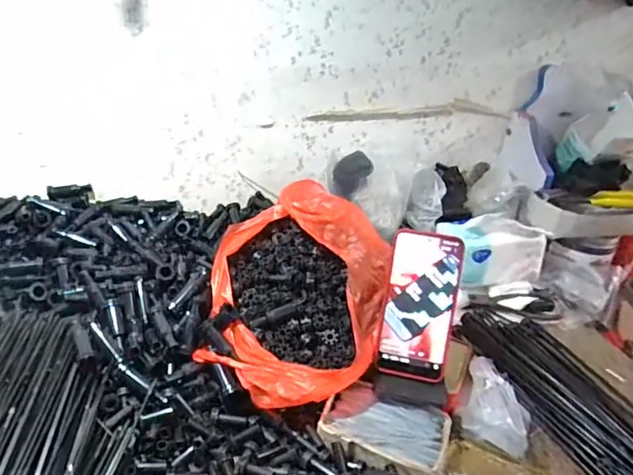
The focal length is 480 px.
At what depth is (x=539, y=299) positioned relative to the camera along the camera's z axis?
804 millimetres

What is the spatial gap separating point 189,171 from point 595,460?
675mm

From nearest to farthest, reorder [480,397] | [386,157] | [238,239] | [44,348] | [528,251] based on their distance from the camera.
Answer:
[44,348], [480,397], [238,239], [528,251], [386,157]

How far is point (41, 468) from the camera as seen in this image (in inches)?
16.38

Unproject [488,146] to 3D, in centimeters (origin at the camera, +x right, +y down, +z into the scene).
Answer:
(32.5, -17.3, 94.8)

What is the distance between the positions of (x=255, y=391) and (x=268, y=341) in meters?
0.078

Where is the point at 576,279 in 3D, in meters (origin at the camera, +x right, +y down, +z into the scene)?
(0.409, 0.067, 0.799)

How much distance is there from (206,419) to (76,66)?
0.536m

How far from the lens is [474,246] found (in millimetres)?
772

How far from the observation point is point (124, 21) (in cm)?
67.1

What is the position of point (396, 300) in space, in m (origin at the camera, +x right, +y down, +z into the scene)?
(0.090, 0.072, 0.560)

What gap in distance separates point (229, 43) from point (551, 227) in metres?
0.607

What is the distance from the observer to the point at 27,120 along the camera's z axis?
70.1 centimetres

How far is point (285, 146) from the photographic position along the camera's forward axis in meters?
0.835

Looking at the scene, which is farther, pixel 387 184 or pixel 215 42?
pixel 387 184

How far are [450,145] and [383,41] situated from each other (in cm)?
24.6

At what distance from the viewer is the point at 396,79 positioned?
33.00 inches

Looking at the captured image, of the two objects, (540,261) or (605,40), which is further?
(605,40)

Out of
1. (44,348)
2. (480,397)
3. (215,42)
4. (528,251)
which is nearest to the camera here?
(44,348)

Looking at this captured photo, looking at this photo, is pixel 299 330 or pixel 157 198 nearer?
pixel 299 330

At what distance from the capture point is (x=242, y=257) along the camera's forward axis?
63.3 centimetres

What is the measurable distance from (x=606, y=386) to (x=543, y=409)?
0.123 m

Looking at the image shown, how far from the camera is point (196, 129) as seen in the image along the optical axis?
2.545 feet
